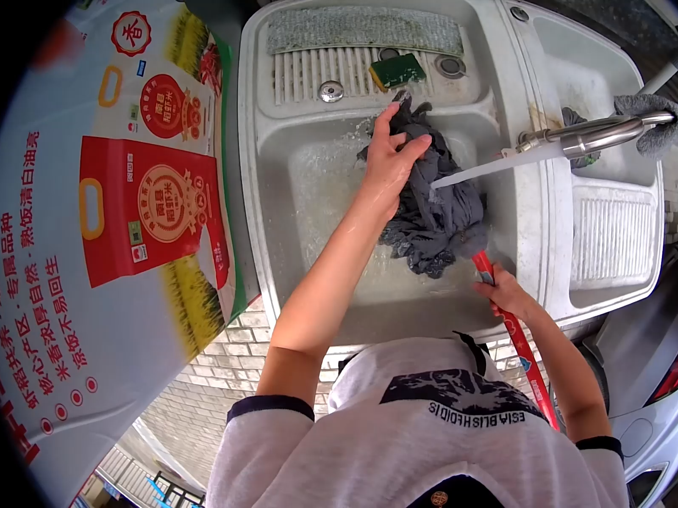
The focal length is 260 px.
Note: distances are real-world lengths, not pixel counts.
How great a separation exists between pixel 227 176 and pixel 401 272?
44.7cm

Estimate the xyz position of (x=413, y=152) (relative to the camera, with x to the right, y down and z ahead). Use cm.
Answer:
(7.8, -11.2, 26.0)

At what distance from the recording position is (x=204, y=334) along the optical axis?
0.297m

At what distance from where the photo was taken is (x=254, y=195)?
443mm

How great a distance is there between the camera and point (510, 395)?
18.4 cm

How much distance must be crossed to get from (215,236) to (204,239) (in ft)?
0.093

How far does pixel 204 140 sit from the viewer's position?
32.1cm

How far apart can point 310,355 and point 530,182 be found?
468mm

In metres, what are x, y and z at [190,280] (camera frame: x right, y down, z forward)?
(-0.186, 0.030, 0.285)

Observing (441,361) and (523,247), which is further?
(523,247)

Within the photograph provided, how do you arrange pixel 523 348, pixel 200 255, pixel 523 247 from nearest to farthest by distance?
pixel 200 255 < pixel 523 348 < pixel 523 247

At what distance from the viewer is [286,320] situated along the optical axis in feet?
0.983

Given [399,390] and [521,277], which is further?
[521,277]

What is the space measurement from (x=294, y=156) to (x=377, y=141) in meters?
0.334

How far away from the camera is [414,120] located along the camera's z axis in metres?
0.392

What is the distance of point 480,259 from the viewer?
421 mm

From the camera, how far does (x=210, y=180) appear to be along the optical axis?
13.44 inches

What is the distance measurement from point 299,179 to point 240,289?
29.7 centimetres

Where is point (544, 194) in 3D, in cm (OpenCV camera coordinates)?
(38.2, -12.2, 37.3)

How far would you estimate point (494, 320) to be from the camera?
17.79 inches

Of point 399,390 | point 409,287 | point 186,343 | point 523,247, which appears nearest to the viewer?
point 399,390

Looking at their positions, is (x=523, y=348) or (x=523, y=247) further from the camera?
(x=523, y=247)

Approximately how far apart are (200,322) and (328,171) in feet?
1.428
